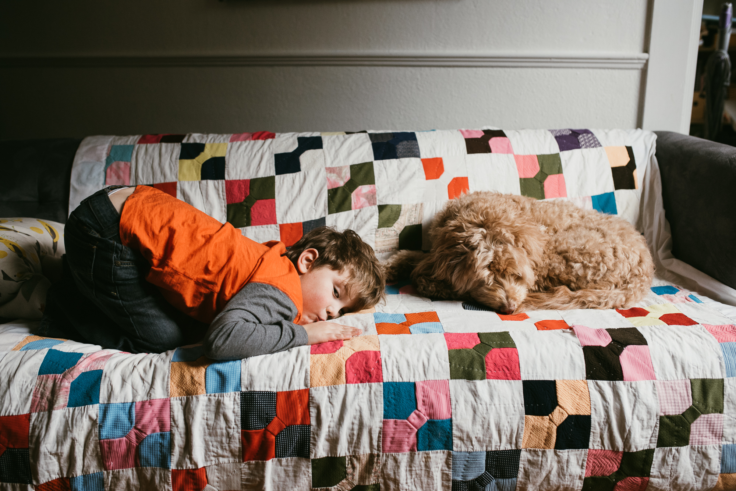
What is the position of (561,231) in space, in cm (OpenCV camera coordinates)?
(69, -5, 148)

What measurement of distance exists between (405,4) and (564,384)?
1.98 m

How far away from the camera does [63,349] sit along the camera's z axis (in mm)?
1097

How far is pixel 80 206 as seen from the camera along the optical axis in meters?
1.12

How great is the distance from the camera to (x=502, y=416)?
3.31 feet

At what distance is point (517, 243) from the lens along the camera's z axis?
1349mm

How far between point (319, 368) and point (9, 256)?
1.04 meters

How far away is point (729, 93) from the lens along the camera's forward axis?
149 inches

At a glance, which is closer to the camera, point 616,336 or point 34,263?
point 616,336

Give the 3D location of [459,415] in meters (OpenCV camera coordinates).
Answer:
(0.22, 0.41, 1.01)

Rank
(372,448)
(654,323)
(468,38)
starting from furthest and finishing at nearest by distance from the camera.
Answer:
(468,38) > (654,323) > (372,448)

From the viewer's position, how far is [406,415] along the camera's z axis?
1002 mm

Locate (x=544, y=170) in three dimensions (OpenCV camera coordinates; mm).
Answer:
(781, -335, 1846)

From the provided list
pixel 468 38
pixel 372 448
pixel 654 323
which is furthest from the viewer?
pixel 468 38

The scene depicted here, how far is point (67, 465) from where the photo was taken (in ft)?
3.18

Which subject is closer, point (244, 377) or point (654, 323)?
point (244, 377)

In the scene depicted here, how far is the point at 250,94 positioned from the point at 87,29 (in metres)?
0.95

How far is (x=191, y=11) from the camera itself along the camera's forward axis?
2.21m

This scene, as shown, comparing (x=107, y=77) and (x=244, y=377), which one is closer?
(x=244, y=377)

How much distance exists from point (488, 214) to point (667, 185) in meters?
1.04

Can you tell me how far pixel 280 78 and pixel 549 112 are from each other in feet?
4.94

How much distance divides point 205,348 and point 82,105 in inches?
84.7

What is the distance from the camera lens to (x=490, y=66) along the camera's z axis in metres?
2.24
